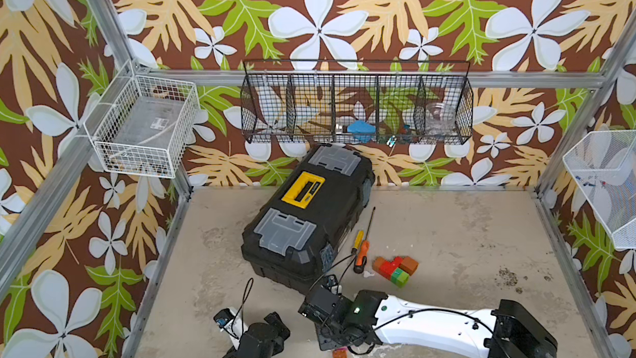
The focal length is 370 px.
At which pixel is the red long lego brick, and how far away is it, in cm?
(388, 267), 102.4 cm
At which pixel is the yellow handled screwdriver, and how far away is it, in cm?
(359, 237), 109.2 cm
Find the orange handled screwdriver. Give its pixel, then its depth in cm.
(363, 251), 105.7 cm
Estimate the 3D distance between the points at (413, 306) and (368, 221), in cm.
58.8
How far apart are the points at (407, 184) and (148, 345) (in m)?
0.895
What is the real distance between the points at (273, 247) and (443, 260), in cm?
48.7
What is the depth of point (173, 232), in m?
1.177
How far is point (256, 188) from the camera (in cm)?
127.6
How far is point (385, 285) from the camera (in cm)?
101.0
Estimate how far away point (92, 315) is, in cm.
80.8
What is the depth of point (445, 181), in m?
1.257
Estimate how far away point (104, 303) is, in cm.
85.6
